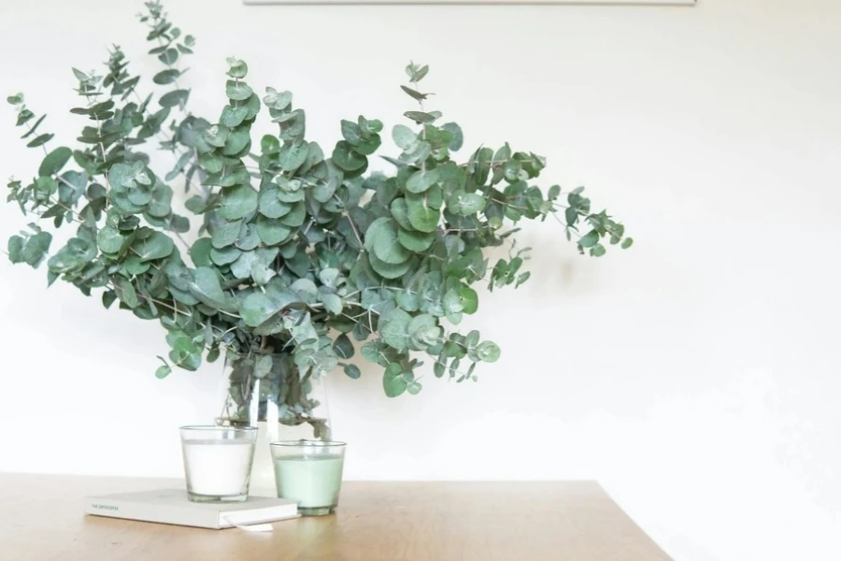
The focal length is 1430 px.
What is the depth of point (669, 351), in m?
1.919
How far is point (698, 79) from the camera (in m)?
1.953
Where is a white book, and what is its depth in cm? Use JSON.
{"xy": [189, 510], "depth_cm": 147.1}
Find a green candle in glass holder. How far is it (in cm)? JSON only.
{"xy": [309, 474], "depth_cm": 156.4}
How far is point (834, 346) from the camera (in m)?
1.905
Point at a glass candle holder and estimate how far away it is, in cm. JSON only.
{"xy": [218, 462], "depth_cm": 152.4}
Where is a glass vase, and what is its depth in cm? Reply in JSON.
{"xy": [272, 408], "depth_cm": 161.7}
